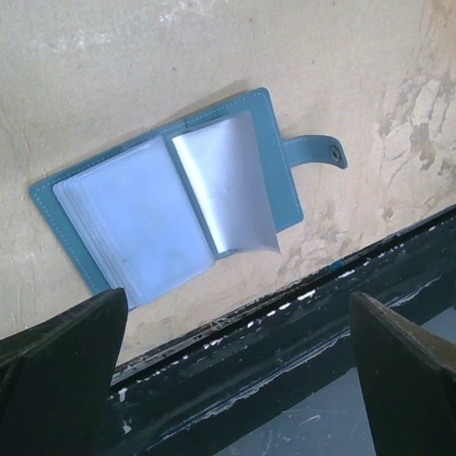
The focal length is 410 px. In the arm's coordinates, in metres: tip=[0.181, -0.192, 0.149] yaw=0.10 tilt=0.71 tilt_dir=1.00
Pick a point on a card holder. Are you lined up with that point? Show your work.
Card holder: at (90, 233)
Where the gripper would land, going straight down: (147, 216)
Error right in the picture ≈ -0.034 m
Error up in the picture ≈ -0.007 m
Picture right, in the arm's axes = (cos(yaw), sin(yaw)) = (cos(0.10), sin(0.10)) = (0.995, 0.100)
Picture up, in the arm's axes = (-sin(yaw), cos(yaw)) = (-0.100, 0.995)
Move = error right × picture right + error up × picture up = -0.034 × (0.995, 0.100) + (-0.007) × (-0.100, 0.995) = (-0.033, -0.010) m
Goal = tip + move = (0.181, -0.192) + (-0.033, -0.010) = (0.148, -0.202) m
Distance to move = √((-0.033)² + (-0.010)²) = 0.034 m
Lined up (within 0.02 m)? 0.034 ≥ 0.02, so no
